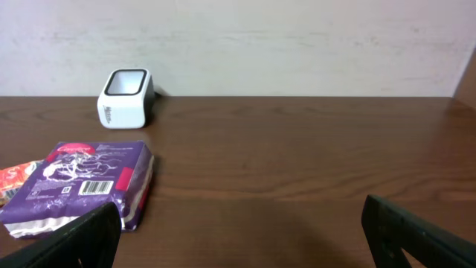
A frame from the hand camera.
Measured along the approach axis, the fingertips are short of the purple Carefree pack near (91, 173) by 156mm.
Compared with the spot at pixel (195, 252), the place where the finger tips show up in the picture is higher.
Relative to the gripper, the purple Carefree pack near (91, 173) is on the left.
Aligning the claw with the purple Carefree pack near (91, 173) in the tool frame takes 165mm to the left and 84mm down.
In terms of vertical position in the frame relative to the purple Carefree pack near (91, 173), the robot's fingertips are further down.
